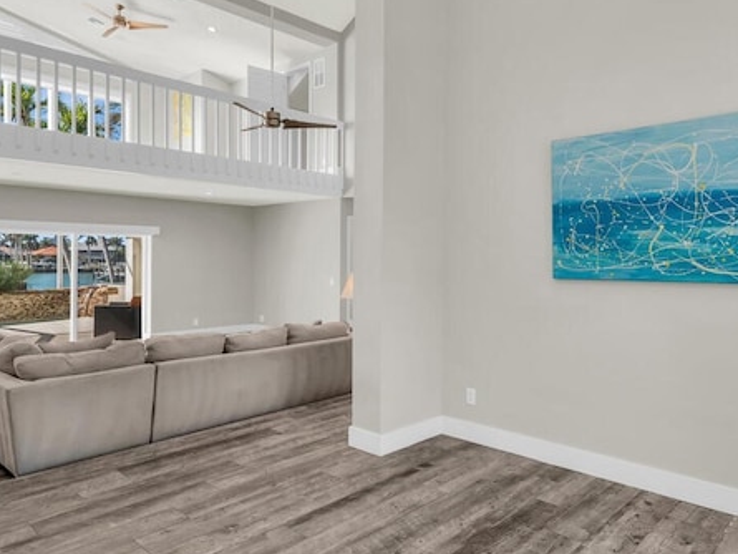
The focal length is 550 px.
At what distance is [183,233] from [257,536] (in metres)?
8.10

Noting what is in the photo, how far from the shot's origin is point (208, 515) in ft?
9.44

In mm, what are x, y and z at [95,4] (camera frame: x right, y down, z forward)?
(-4150, -4140, 8293)

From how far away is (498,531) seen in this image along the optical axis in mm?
2724

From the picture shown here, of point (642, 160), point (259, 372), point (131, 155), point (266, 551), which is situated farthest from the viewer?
point (131, 155)

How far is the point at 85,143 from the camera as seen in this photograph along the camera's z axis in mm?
5783

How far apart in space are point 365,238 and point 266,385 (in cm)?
164

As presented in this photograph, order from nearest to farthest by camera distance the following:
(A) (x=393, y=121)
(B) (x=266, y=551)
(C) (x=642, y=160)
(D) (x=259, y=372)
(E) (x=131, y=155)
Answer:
(B) (x=266, y=551) → (C) (x=642, y=160) → (A) (x=393, y=121) → (D) (x=259, y=372) → (E) (x=131, y=155)

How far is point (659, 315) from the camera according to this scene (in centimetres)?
315

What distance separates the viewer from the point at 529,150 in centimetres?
367

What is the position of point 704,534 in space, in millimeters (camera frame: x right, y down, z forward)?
(1631, 1254, 2702)

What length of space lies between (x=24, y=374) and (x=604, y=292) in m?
3.65

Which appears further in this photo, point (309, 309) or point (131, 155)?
point (309, 309)

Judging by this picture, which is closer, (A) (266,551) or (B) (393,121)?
(A) (266,551)

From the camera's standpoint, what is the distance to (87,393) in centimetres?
361

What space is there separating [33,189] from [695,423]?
8852 mm

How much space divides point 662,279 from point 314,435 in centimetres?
261

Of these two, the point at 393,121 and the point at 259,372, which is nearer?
the point at 393,121

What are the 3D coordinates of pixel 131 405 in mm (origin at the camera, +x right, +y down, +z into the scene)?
(-1645, 889, 3837)

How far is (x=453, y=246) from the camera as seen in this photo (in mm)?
4105

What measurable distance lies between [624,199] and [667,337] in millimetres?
825

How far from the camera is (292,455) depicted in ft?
12.3

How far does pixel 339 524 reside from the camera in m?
2.77
